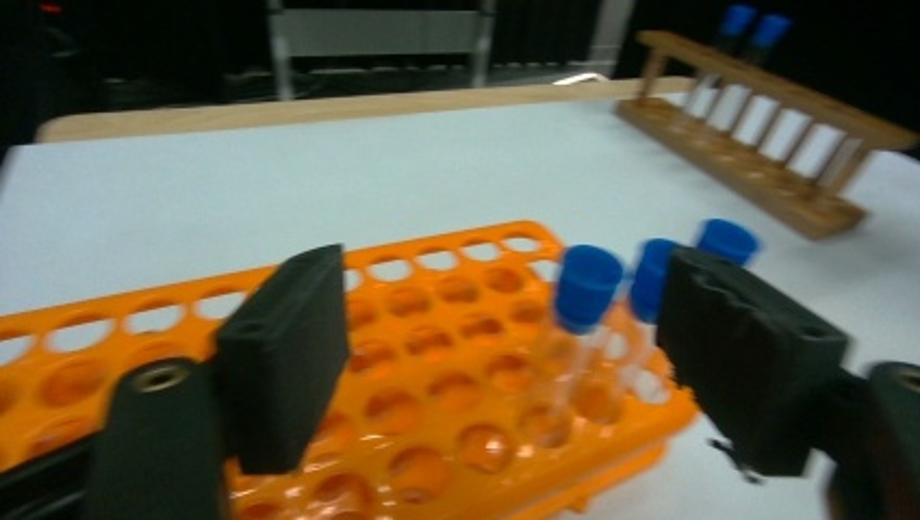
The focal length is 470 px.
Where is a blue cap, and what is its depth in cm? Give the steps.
Location: (593, 267)
Opposite edges: (577, 331), (597, 247)
Apparent size = √((597 − 577)² + (331 − 247)²) = 86 px
Actual size ≈ 2.2 cm
Depth = focal length × actual size / apparent size = 470 × 2.2 / 86 = 12.0 cm
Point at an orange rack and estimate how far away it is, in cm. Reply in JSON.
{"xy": [419, 453], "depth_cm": 14.5}
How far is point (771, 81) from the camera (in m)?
0.386
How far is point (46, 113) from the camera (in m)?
1.130
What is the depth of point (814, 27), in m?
1.027
